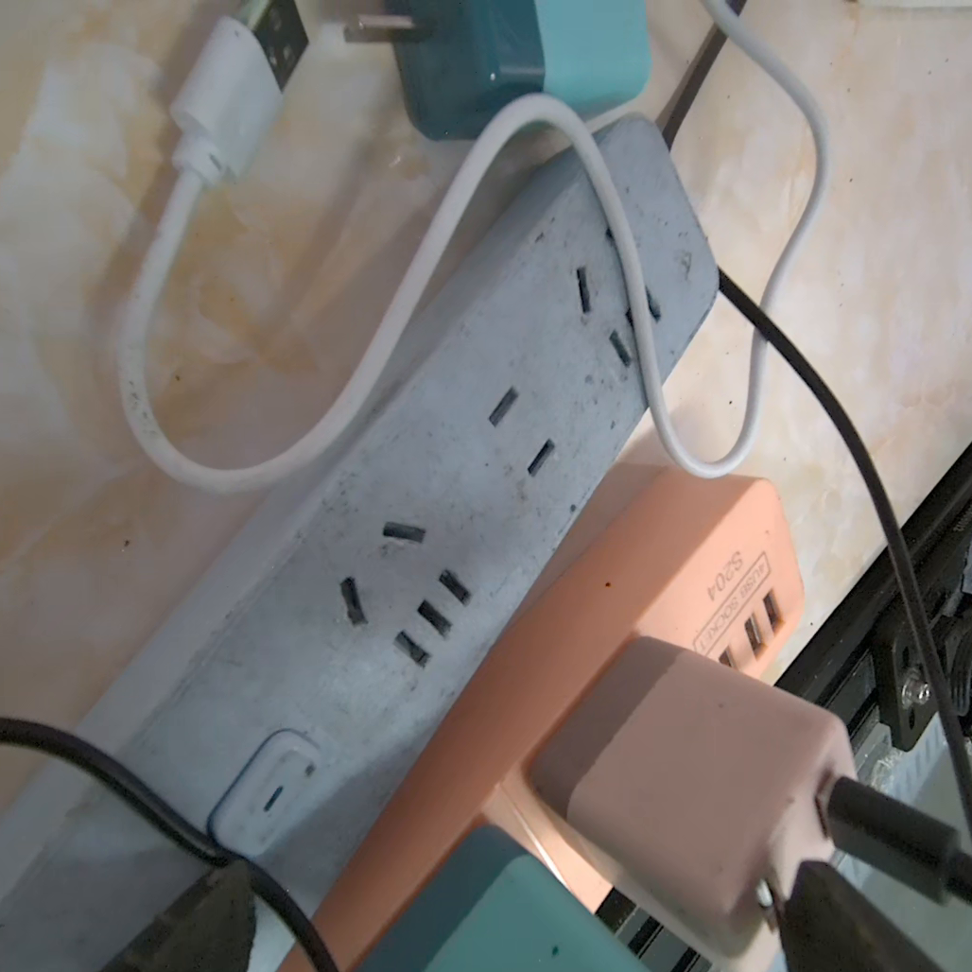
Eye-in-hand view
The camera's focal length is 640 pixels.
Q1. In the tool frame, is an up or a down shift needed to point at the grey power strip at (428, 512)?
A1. Up.

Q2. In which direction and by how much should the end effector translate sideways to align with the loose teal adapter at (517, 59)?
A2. Right by 0.002 metres.

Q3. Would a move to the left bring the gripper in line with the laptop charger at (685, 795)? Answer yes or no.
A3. No.

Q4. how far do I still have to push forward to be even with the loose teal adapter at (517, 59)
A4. 0.070 metres.

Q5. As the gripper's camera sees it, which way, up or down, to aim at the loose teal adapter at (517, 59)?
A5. Up.

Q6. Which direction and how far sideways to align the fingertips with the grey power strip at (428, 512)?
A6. Left by 0.013 metres.

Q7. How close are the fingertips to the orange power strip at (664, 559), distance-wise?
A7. 0.085 metres.

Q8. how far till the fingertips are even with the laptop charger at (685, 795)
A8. 0.015 metres.

